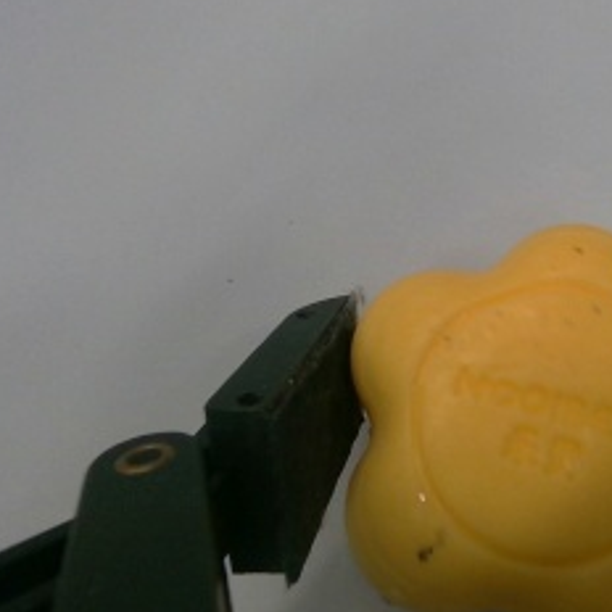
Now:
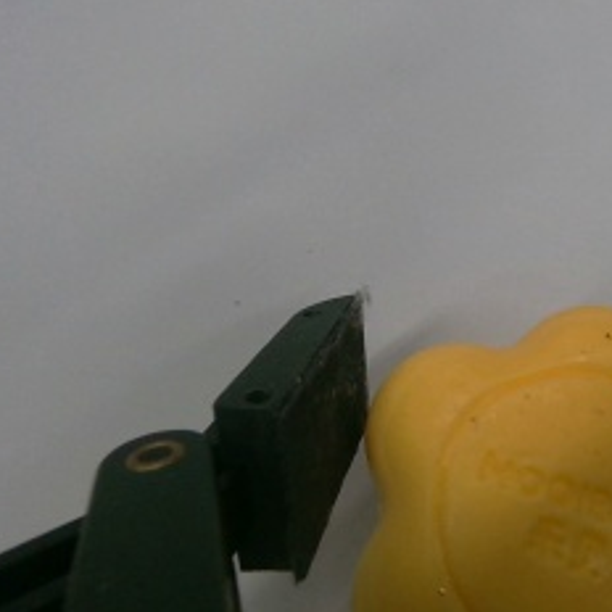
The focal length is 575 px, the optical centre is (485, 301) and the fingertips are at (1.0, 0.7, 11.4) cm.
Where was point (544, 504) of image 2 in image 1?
[518, 414]
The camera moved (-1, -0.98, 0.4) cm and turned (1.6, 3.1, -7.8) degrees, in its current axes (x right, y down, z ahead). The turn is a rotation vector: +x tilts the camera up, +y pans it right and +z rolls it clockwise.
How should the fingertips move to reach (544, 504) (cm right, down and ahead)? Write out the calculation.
In image 1: (518, 414)
Lens distortion: small
With the camera's turn undone = (518, 414) rotated by (-1.6, -3.1, 7.8) degrees = (470, 432)
Parallax in x = 470 − 544 = -74 px
Pixels from centre = 470 − 485 = -15 px
Depth = (focal length × move right − pixels from centre × move ahead) / parallax = (575 × (-1) − (-15) × 0.4) / (-74) = (-575 − (-6)) / (-74) = -569 / (-74) = 7.7 cm
Right of the camera = (x − centre x) × depth / focal length = (544 − 485) × 7.7 / 575 = 0.8 cm
Down from the camera = (y − centre y) × depth / focal length = (504 − 301) × 7.7 / 575 = 2.7 cm
Offset = (right, down, depth) − fingertips = (0.8, 2.7, 7.7) − (1.0, 0.7, 11.4) = (-0.2, 2.0, -3.7) cm
Is that point where the fingertips would close? maybe
